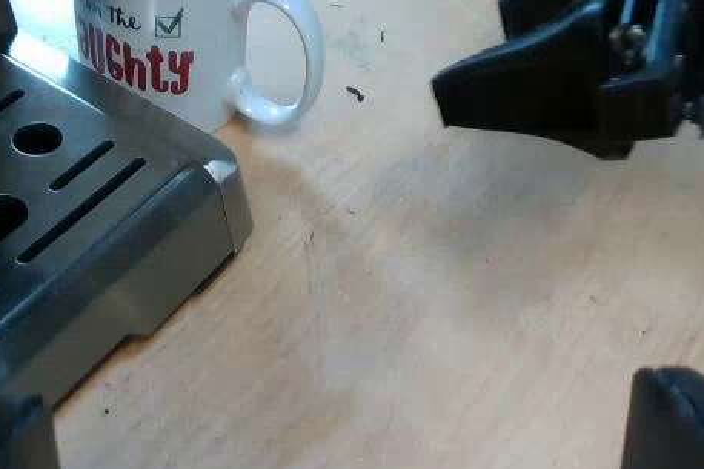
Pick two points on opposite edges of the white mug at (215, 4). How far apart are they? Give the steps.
True span ≈ 10.4 cm
Edges: (74, 8), (308, 3)
Span in the image = √((308 - 74)² + (8 - 3)²) = 234 px
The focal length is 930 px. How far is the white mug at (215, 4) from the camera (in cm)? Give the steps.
Depth = focal length × true span / span in the image = 930 × 10.4 / 234 = 41.3 cm
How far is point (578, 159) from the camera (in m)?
0.48
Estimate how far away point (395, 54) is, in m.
0.53
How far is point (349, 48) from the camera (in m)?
0.52
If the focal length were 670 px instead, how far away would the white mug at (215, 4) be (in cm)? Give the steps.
Depth = focal length × true span / span in the image = 670 × 10.4 / 234 = 29.8 cm
